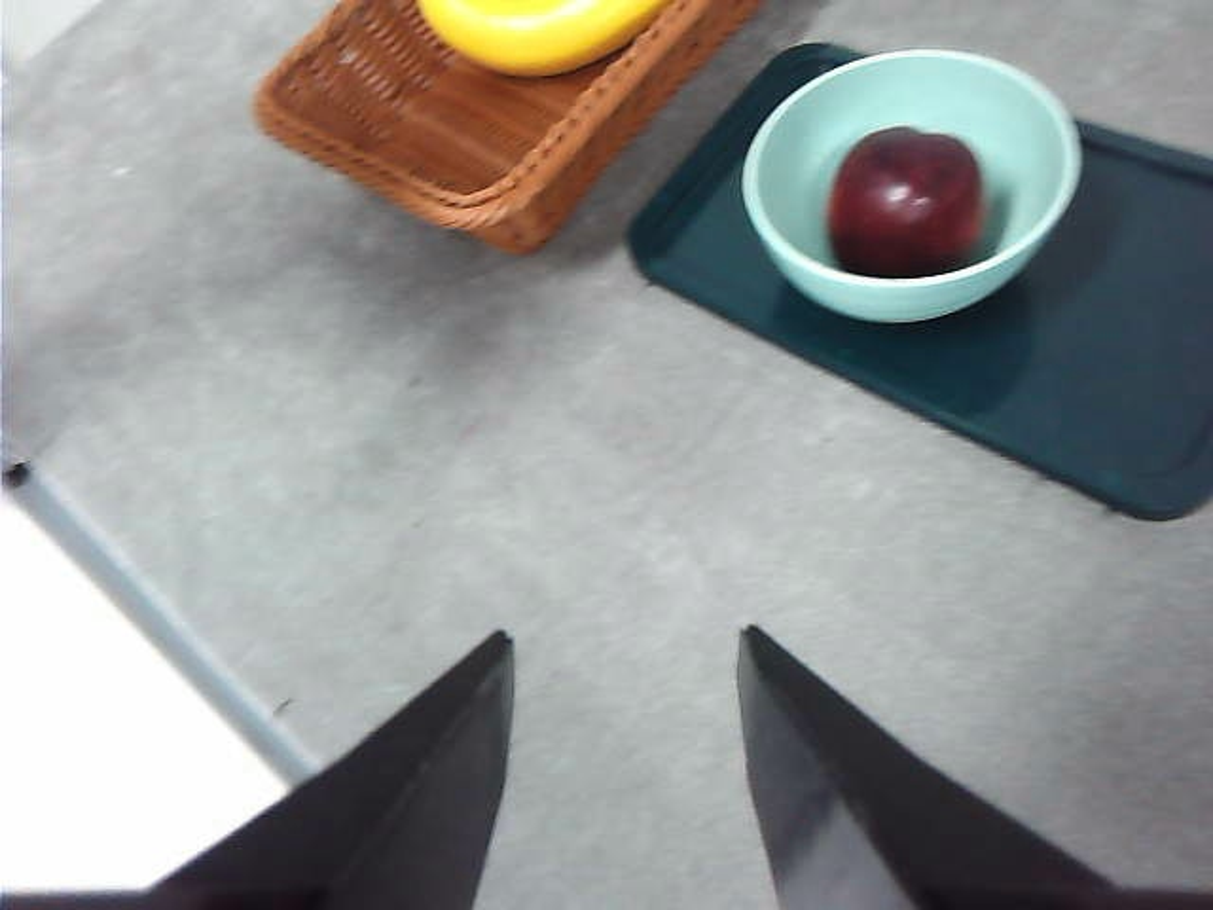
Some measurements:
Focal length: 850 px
How wide should I open the fingers to get around the green bowl? Use a full sentence.

Side to side, the width of the green bowl is about 4.8 inches.

If you stretched a string from the dark tray at (1062, 399) straight to the green bowl at (800, 175), how long would it be? Use a full sentence.

The actual distance between the dark tray and the green bowl is close to 5.6 inches.

